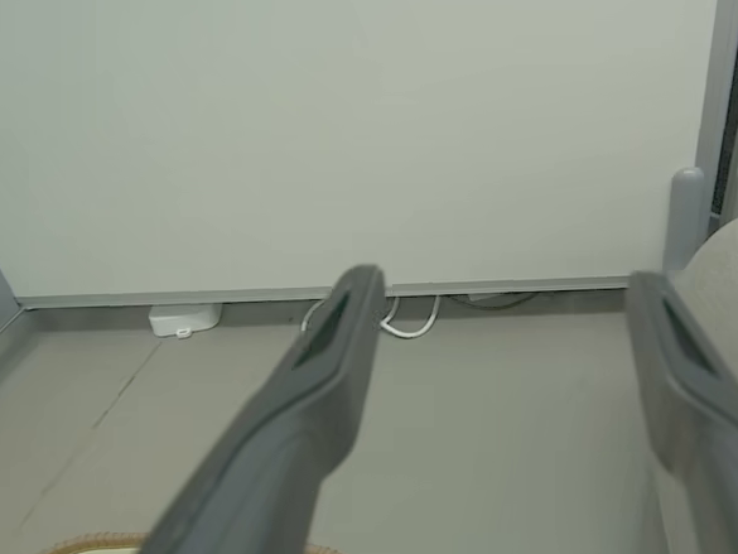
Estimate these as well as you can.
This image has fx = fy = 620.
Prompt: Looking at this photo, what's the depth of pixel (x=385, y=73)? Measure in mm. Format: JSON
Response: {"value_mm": 698}

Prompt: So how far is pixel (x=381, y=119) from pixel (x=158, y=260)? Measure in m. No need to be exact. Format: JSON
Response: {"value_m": 0.38}

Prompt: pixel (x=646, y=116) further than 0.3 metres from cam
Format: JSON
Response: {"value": true}

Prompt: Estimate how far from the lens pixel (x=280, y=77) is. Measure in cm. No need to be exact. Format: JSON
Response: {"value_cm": 73}

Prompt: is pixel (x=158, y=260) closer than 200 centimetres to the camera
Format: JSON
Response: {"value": true}

